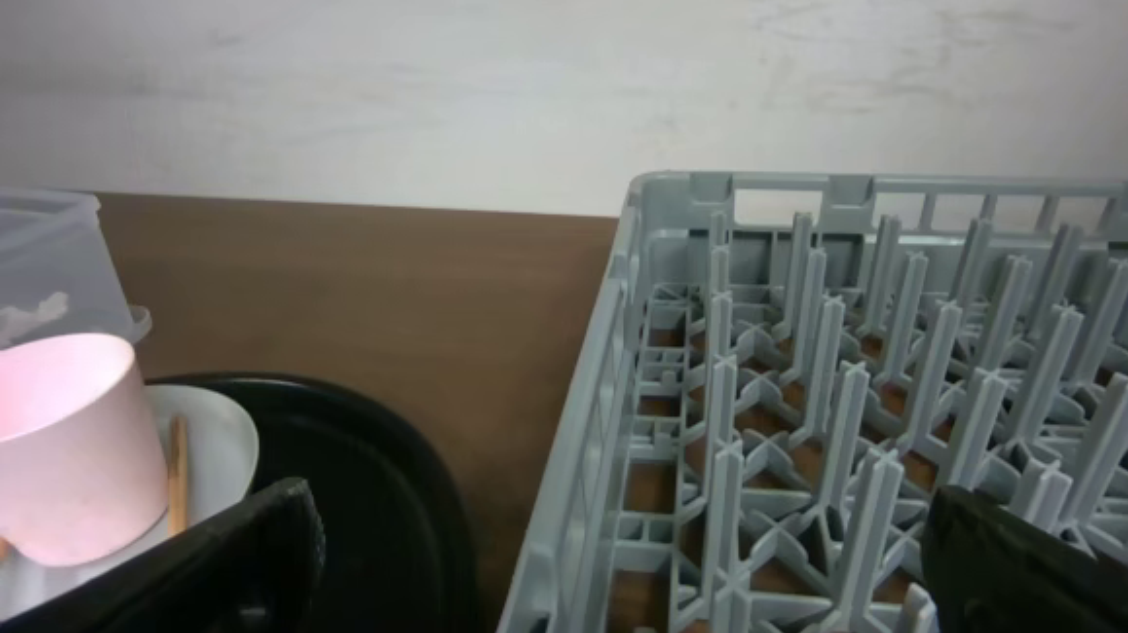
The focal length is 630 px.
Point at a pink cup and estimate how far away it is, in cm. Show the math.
Position in the image: (84, 476)
Opposite edges: (83, 334), (83, 561)
Size in pixels = 561 - 334 = 227 px
Physical size ≈ 10.1 cm
Depth = focal length × physical size / size in pixels = 630 × 10.1 / 227 = 28.0 cm
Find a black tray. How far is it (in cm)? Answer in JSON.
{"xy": [336, 441], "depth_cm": 35.8}
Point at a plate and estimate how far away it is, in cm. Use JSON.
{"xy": [223, 439], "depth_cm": 34.5}
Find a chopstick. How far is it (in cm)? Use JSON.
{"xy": [180, 480], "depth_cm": 31.2}
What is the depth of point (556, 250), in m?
0.586
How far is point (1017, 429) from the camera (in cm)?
33.0
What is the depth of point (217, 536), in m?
0.073
